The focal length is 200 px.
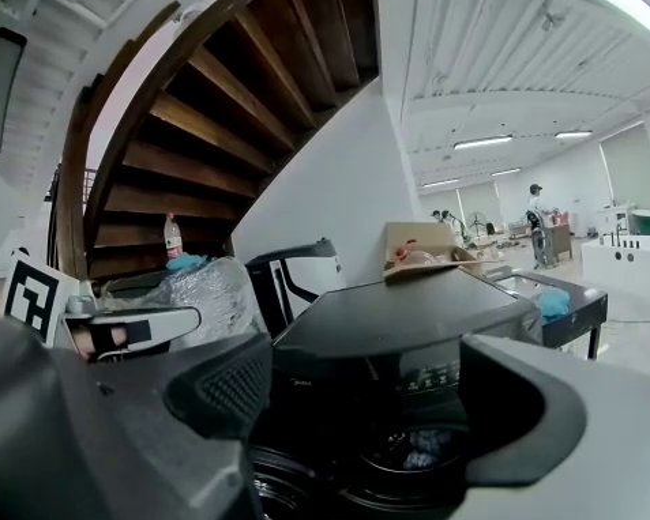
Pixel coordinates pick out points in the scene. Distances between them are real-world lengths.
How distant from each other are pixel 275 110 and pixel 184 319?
1550mm

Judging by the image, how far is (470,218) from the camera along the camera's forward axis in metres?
3.951

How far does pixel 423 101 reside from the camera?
1.824 m

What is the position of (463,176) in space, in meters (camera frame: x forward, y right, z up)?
(3.569, 2.960, 1.790)

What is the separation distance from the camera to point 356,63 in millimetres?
1258

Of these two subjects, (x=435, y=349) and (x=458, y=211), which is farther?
(x=458, y=211)

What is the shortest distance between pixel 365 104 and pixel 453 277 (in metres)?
1.704

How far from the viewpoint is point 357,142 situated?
62.11 inches

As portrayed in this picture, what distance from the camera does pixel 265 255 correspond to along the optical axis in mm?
1389

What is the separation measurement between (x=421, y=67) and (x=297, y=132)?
1.383 m

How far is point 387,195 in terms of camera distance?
1613 mm

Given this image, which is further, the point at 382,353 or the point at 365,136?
the point at 365,136

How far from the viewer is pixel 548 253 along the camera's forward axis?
248.1 cm

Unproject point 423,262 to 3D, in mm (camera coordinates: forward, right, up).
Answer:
(1043, 532, -19)

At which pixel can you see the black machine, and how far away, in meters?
(384,321), 0.455 meters

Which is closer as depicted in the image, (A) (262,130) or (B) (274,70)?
(B) (274,70)

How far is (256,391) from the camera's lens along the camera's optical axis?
0.077 m

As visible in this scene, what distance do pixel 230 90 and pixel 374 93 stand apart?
4.245 feet
